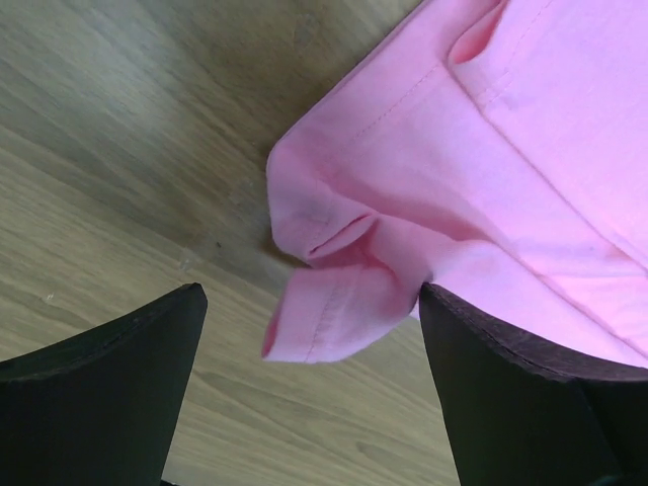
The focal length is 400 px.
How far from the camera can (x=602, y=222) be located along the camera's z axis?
0.172 m

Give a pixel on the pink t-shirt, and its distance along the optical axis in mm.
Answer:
[334, 313], 147 mm

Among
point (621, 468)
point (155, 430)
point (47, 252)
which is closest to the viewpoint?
point (621, 468)

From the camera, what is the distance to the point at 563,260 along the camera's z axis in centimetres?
18.3

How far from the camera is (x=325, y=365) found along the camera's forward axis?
0.211 m

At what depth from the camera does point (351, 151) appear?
5.72 inches

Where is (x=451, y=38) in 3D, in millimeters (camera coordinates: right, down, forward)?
(40, -67, 126)

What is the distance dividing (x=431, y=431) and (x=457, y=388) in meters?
0.169

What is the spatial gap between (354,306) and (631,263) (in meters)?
0.142

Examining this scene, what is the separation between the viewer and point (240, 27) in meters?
0.121

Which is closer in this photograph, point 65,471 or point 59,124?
point 65,471

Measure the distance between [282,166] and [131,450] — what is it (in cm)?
9.8

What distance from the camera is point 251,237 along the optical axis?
163 millimetres

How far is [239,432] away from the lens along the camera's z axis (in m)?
0.239

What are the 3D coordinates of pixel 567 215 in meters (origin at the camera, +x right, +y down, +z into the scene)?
(0.103, -0.014, 0.169)

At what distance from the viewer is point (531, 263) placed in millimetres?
182

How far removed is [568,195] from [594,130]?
1.08 inches

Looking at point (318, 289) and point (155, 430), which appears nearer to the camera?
point (155, 430)
